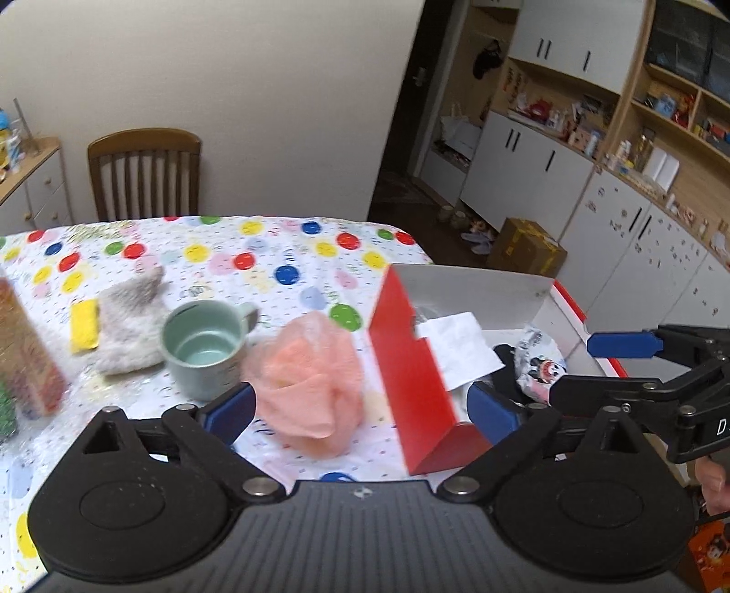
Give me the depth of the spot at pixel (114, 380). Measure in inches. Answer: 11.4 inches
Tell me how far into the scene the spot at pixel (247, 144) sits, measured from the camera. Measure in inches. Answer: 41.7 inches
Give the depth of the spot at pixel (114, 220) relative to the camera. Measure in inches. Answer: 38.7 inches
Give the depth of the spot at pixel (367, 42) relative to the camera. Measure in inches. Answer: 36.9 inches
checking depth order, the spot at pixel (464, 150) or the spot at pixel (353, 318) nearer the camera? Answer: The spot at pixel (353, 318)
